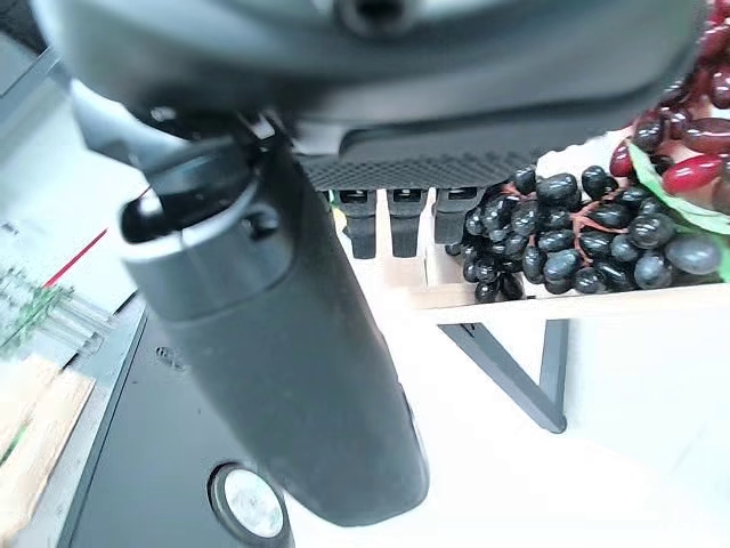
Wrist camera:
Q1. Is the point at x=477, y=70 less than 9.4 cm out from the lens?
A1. Yes.

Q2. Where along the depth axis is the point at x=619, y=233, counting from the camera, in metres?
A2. 0.186 m.

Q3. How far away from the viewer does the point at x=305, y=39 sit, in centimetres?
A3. 3.8 cm.

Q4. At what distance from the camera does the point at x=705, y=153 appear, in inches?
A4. 6.8 in.

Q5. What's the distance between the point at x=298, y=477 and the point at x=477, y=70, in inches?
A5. 3.1 in.

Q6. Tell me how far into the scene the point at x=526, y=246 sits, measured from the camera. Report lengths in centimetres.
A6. 21.4 cm.

